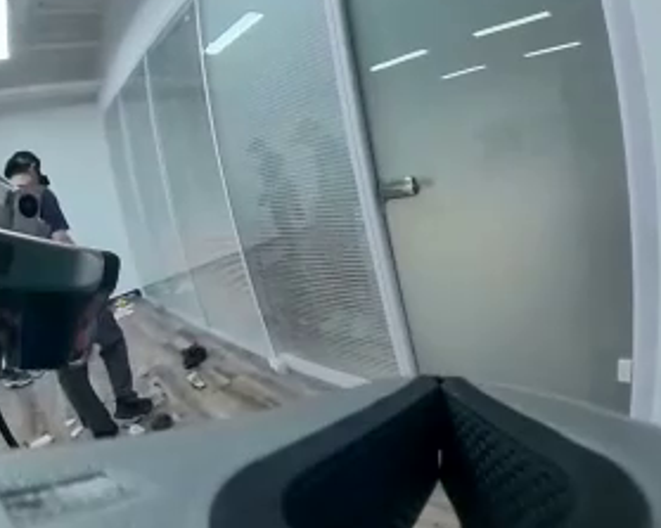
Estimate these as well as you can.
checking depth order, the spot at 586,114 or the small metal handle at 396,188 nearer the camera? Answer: The spot at 586,114 sits closer.
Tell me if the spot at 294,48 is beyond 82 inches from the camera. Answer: no
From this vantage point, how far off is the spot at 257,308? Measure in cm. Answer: 233.7 centimeters, roughly.
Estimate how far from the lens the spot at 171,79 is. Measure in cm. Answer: Depth: 233.2 centimeters.
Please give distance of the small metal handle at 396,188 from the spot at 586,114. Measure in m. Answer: They're about 0.690 meters apart.
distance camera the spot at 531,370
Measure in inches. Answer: Roughly 44.4 inches from the viewpoint.
